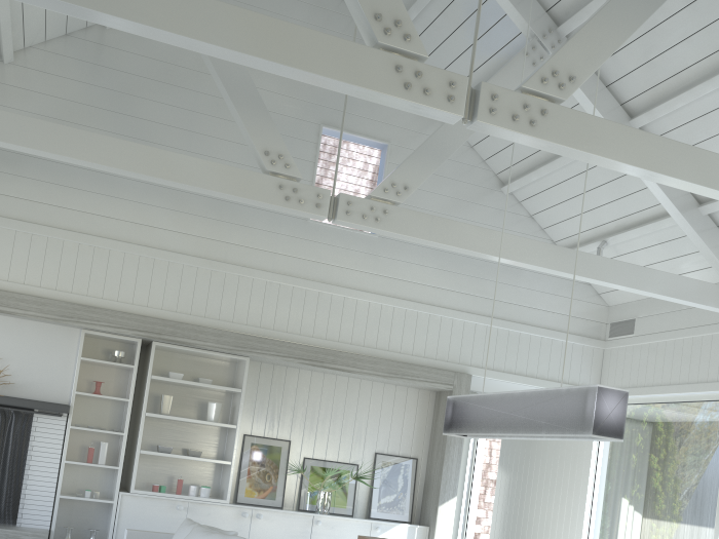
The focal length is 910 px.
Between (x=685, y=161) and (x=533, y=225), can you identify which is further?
(x=533, y=225)

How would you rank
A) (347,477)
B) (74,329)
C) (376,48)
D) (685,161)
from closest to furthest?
(376,48)
(685,161)
(74,329)
(347,477)

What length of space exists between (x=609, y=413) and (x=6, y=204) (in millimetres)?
5904

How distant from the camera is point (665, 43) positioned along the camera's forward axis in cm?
718

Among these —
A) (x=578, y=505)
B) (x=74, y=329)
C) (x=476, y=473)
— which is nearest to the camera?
(x=74, y=329)

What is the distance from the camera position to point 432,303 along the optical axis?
958 centimetres

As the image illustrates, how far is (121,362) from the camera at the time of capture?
857 centimetres

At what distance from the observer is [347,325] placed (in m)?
9.23

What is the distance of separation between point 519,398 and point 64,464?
4641 mm

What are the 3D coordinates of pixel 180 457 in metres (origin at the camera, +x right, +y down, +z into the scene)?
(-1.71, 1.78, 8.51)

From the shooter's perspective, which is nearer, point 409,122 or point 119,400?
point 119,400

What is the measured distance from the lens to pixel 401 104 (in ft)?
15.4

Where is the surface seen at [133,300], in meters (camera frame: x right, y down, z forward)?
(-2.11, 0.29, 8.57)

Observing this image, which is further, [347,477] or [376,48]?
[347,477]

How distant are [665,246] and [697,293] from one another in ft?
3.39

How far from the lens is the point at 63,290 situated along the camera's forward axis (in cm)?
839

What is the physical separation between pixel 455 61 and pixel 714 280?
129 inches

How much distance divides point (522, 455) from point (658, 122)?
508 cm

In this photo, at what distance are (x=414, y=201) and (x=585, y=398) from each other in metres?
5.11

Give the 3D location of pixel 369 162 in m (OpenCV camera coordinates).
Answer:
(0.15, -1.50, 13.39)

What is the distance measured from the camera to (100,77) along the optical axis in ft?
29.0

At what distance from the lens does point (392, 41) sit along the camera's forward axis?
4659 millimetres

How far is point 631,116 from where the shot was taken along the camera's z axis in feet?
26.2
